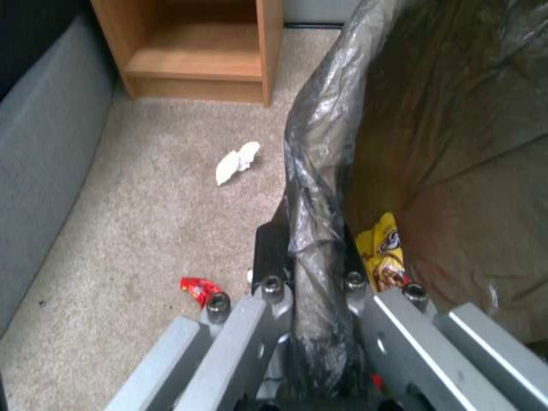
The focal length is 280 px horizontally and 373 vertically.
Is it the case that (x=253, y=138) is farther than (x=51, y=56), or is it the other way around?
(x=253, y=138)

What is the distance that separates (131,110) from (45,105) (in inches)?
12.13

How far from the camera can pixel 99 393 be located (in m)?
0.439

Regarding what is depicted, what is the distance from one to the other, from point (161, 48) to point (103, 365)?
2.124ft

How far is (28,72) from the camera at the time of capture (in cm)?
47.1

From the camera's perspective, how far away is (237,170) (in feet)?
2.128

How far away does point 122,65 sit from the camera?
753 millimetres

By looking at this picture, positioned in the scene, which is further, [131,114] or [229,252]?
[131,114]

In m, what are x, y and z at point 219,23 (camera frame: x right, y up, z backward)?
(-0.167, 0.431, -0.863)

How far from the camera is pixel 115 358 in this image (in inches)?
18.44

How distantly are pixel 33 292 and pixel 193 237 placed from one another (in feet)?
0.993

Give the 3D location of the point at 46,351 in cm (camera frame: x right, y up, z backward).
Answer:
(-38.7, -18.4, -47.0)

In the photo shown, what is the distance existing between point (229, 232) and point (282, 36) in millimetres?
591

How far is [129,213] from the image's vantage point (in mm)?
618

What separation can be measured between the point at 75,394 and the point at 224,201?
361mm

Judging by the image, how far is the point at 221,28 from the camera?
2.766 ft

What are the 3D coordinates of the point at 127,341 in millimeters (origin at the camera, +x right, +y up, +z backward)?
(-254, -174, -483)

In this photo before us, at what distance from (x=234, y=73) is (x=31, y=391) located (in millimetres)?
628

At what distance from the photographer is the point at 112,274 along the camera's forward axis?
0.545m

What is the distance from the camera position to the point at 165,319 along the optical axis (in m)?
0.500

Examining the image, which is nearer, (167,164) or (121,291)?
(121,291)
